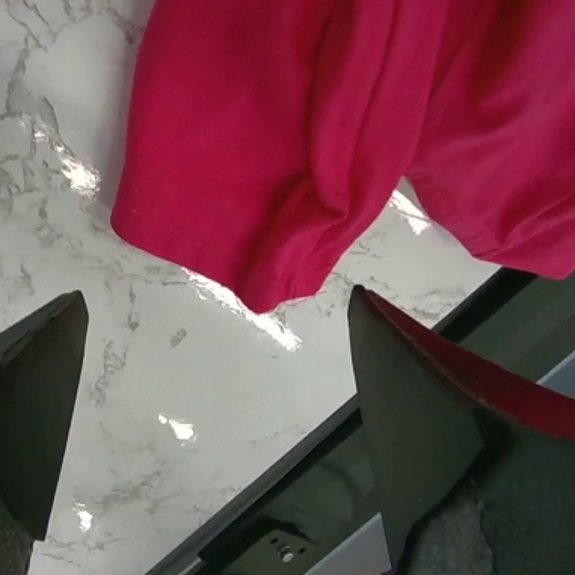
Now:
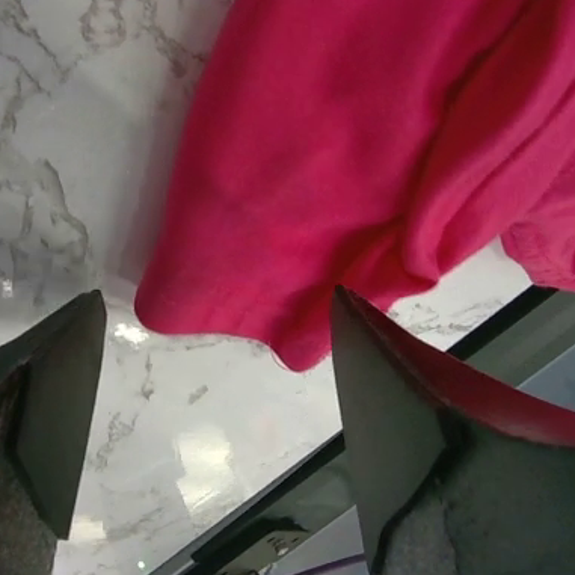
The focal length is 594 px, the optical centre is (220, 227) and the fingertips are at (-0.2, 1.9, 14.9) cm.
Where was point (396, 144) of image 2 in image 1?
[285, 91]
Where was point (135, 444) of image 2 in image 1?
[128, 382]
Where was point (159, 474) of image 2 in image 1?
[153, 427]
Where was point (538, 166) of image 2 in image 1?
[399, 111]
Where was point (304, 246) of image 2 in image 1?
[239, 185]
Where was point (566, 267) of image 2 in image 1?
[490, 233]
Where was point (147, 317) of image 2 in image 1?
[123, 238]
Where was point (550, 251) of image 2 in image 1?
[459, 208]
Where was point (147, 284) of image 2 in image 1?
[119, 209]
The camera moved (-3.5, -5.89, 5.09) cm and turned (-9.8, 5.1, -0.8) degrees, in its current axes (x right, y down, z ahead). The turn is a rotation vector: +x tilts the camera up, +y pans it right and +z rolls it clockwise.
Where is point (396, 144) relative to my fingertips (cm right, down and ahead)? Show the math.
Same point in image 1: (285, 91)
Lens distortion: small
Corrected for the turn = (285, 91) rotated by (9.8, -5.1, 0.8) degrees = (237, -20)
Shift in y = -20 - 144 = -164 px
Pixels from centre = -20 - 227 = -247 px
Depth = (focal length * move down - pixels from centre * move ahead) / shift = (594 * (-5.89) - (-247) * 5.09) / (-164) = (-3498.66 - (-1257.23)) / (-164) = -2241.43 / (-164) = 13.7 cm
Right of the camera = (x - centre x) * depth / focal length = (396 - 220) * 13.7 / 594 = 4.1 cm
Down from the camera = (y - centre y) * depth / focal length = (144 - 227) * 13.7 / 594 = -1.9 cm
Offset = (right, down, depth) - fingertips = (4.1, -1.9, 13.7) - (-0.2, 1.9, 14.9) = (4.3, -3.8, -1.2) cm
Would the fingertips close on that exact spot? no
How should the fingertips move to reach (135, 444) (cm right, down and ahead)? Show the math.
Same point in image 1: (128, 382)
Lens distortion: small
Corrected for the turn = (128, 382) rotated by (9.8, -5.1, 0.8) degrees = (75, 277)
Shift in y = 277 - 444 = -167 px
Pixels from centre = 277 - 227 = 50 px
Depth = (focal length * move down - pixels from centre * move ahead) / shift = (594 * (-5.89) - 50 * 5.09) / (-167) = (-3498.66 - 254.5) / (-167) = -3753.16 / (-167) = 22.5 cm
Right of the camera = (x - centre x) * depth / focal length = (135 - 220) * 22.5 / 594 = -3.2 cm
Down from the camera = (y - centre y) * depth / focal length = (444 - 227) * 22.5 / 594 = 8.2 cm
Offset = (right, down, depth) - fingertips = (-3.2, 8.2, 22.5) - (-0.2, 1.9, 14.9) = (-3.0, 6.3, 7.6) cm
Would the fingertips close on that exact spot? no
